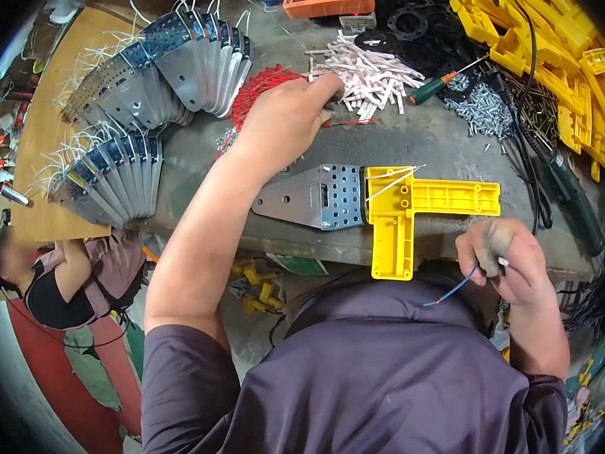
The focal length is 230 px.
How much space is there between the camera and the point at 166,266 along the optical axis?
221mm

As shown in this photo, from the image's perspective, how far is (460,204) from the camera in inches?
7.86

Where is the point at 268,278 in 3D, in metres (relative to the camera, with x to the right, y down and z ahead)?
(-0.163, 0.246, 1.090)

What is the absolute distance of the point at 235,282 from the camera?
3.832 ft

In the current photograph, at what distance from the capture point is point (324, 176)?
24.4cm

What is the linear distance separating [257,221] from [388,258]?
16.2 cm

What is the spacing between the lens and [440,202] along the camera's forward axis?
20.8 cm

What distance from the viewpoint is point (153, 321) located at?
20.7cm

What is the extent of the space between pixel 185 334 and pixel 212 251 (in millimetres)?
95

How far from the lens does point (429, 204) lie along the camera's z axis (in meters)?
0.211

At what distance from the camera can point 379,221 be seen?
0.247 meters

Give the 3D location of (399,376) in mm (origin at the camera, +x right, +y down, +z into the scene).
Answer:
(80, 122, 150)

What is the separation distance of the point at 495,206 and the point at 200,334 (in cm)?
34.6

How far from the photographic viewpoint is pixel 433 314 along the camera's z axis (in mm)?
245

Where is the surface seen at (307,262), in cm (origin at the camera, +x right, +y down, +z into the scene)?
(0.7, 4.8, 31.9)

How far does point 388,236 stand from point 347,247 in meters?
0.049

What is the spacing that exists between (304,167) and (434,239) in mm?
174
